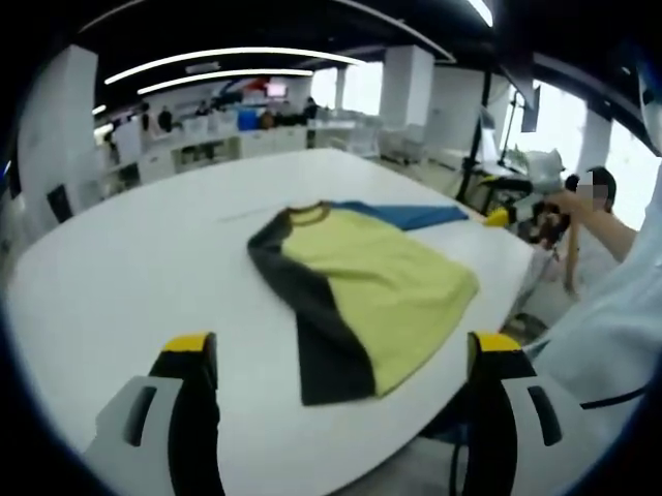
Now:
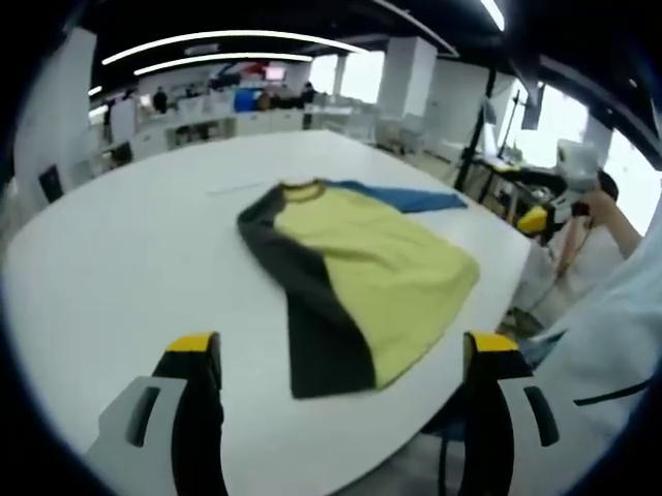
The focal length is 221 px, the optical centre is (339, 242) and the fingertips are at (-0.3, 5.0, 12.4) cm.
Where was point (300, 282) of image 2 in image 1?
[307, 304]
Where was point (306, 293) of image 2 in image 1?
[312, 314]
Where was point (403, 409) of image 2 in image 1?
[402, 414]
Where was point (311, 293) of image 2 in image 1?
[317, 313]
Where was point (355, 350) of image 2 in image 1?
[357, 363]
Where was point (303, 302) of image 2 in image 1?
[310, 322]
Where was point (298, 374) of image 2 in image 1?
[306, 385]
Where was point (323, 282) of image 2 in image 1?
[328, 303]
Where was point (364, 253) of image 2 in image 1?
[366, 273]
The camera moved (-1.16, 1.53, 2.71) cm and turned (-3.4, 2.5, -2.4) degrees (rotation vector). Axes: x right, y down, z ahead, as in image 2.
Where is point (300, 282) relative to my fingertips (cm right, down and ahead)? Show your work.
Same point in image 1: (307, 304)
Lens distortion: small
With the camera's turn undone = (307, 304) rotated by (3.4, -2.5, 2.4) degrees = (295, 289)
Shift in y = 289 - 282 = 7 px, too small to triangulate
Estimated depth ≈ 27.3 cm
Right of the camera ≈ -5.0 cm
Down from the camera ≈ 5.1 cm
From the fingertips = (right, down, depth) - fingertips = (-5.0, 5.1, 27.3) - (-0.3, 5.0, 12.4) = (-4.7, 0.1, 14.9) cm
Between the fingers? no
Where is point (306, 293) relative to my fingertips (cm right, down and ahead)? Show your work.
Same point in image 1: (312, 314)
Lens distortion: small
With the camera's turn undone = (312, 314) rotated by (3.4, -2.5, 2.4) degrees = (300, 299)
Shift in x = 300 - 306 = -6 px, too small to triangulate
Estimated depth ≈ 26.1 cm
Right of the camera ≈ -4.0 cm
Down from the camera ≈ 6.3 cm
From the fingertips = (right, down, depth) - fingertips = (-4.0, 6.3, 26.1) - (-0.3, 5.0, 12.4) = (-3.7, 1.3, 13.7) cm
Between the fingers? no
